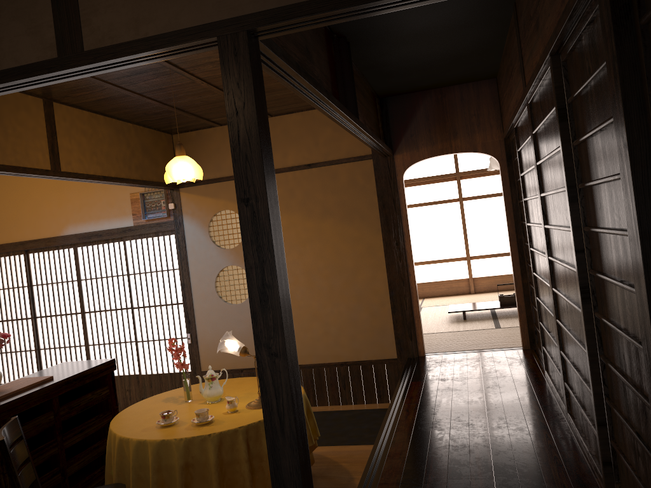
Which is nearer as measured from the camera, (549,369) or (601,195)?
(601,195)

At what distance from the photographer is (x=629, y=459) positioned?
229cm

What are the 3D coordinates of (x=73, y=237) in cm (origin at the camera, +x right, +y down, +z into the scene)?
(-289, 12, 646)

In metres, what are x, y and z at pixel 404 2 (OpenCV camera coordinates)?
(0.24, -0.69, 1.73)

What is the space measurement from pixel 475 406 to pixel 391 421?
606 mm

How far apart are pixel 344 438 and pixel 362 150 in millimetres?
2711

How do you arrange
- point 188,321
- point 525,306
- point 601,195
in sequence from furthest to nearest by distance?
point 188,321, point 525,306, point 601,195

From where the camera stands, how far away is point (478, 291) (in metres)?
9.50

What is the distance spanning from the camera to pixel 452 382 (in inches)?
180

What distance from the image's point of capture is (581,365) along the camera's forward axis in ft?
9.39

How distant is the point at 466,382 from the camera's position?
177 inches

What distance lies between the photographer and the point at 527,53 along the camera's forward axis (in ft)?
10.5

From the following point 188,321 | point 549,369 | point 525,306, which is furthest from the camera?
point 188,321

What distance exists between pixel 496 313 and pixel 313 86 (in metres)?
5.61

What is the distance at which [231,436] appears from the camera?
3290 millimetres

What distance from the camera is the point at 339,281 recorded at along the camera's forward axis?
18.8 feet

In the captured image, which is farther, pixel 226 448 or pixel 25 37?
pixel 226 448

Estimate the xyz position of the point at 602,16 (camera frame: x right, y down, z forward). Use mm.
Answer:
(800, -609, 1628)

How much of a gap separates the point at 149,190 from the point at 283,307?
4.81 meters

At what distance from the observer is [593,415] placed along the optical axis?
270 centimetres

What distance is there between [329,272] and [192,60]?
268cm

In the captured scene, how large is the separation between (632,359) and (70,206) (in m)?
6.03

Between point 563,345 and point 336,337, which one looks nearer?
point 563,345
